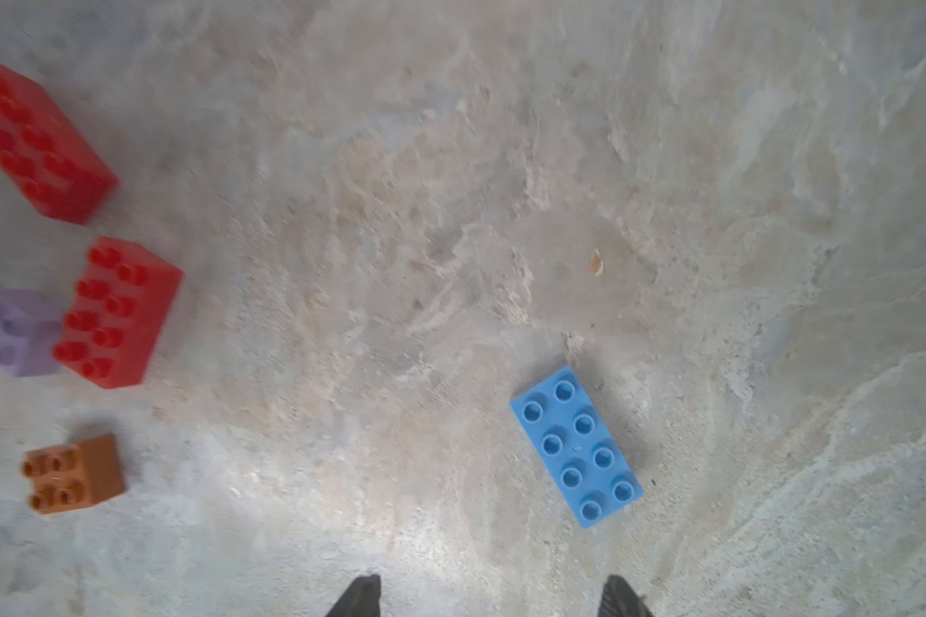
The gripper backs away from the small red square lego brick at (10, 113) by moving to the right.
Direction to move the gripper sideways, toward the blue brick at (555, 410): right.
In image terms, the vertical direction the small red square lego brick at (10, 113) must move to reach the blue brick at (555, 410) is down.
